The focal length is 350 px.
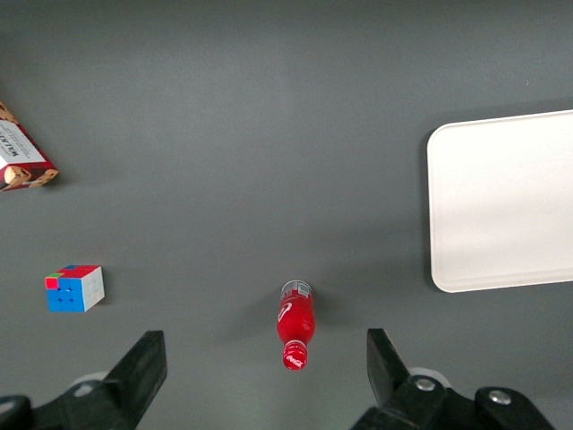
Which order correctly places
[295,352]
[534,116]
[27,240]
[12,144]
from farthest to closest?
[27,240], [534,116], [12,144], [295,352]

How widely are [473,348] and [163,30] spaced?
2.293ft

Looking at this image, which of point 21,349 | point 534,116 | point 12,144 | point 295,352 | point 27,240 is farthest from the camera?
point 21,349

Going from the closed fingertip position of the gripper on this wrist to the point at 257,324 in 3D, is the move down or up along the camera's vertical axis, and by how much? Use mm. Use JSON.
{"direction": "down", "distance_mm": 122}

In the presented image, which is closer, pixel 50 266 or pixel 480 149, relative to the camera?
pixel 480 149

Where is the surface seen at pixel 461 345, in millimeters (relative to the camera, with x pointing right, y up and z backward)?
(291, -212, -583)

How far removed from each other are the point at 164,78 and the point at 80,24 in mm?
138

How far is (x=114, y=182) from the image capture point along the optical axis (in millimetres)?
536

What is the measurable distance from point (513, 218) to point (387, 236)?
20.1cm

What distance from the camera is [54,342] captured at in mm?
591

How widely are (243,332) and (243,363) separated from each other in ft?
0.189

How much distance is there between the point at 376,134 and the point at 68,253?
523 millimetres

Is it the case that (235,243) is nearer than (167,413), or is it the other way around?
(235,243)

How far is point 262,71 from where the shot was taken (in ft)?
1.645

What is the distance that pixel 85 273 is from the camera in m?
0.524

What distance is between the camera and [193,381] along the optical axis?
602 mm

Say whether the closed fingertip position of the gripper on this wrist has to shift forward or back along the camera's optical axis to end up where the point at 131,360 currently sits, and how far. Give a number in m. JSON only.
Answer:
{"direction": "back", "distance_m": 0.042}

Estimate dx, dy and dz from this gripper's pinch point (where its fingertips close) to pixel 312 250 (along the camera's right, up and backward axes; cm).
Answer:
(4.9, 0.4, -38.9)

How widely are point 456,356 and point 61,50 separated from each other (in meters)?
0.785

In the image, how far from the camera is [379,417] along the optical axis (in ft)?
0.272

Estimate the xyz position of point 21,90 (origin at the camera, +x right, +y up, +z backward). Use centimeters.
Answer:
(-40.0, 19.2, -51.6)

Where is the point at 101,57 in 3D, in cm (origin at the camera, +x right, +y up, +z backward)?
(-27.3, 23.6, -50.3)

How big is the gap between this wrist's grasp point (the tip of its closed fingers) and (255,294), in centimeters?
41.1

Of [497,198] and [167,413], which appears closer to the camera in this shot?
[497,198]

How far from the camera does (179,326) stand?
1.906 ft

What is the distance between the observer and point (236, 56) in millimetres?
498

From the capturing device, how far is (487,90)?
1.661ft
